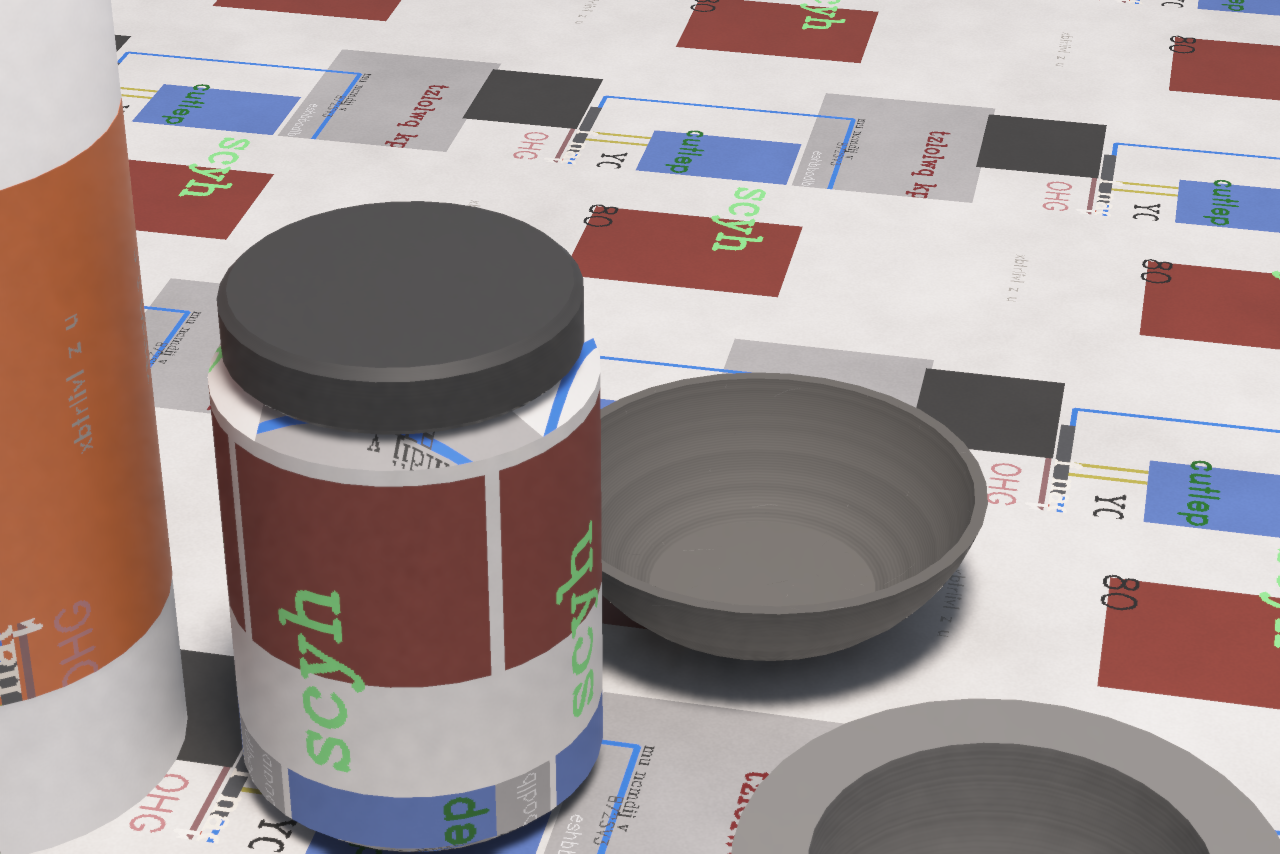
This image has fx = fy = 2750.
[request] I'd like the distance from the camera to the jar near [411, 521]. (Unit: metres) Just the number.
[reply] 0.538
[request] I'd like the distance from the camera to the bowl near [779, 512]. (Unit: metres) Just the number.
[reply] 0.691
[request] I'd like the distance from the camera to the point at [267, 484]. (Unit: metres) Just the number.
[reply] 0.544
[request] I'd like the distance from the camera to the point at [537, 33]. (Unit: metres) Just the number.
[reply] 0.958
[request] I'd like the distance from the camera to the point at [940, 785]. (Unit: metres) Just the number.
[reply] 0.548
[request] I'd like the distance from the camera to the point at [171, 483]. (Unit: metres) Just the number.
[reply] 0.713
